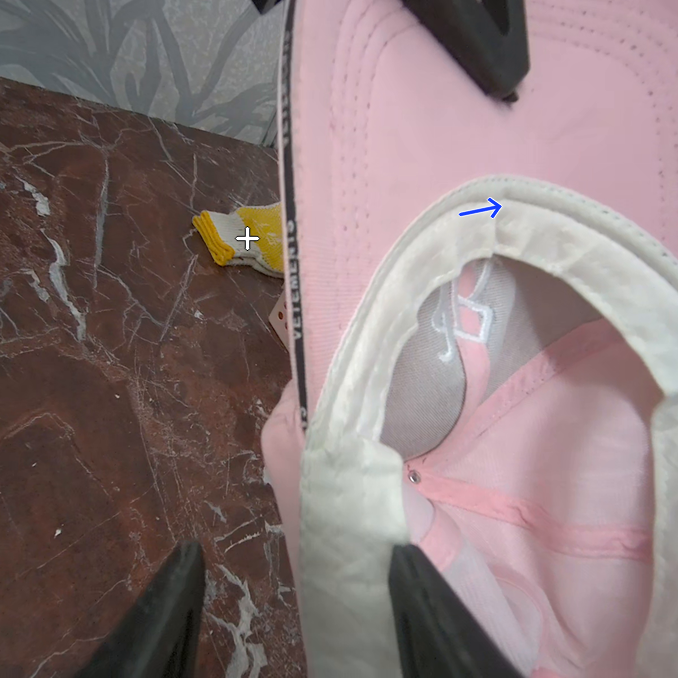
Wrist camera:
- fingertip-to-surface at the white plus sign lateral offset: 0.065 meters to the left
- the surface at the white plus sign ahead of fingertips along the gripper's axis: 0.433 meters
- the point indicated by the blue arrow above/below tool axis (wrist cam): 0.071 meters up
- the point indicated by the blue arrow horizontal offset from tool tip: 0.060 meters to the right
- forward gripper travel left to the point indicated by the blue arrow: 0.057 meters
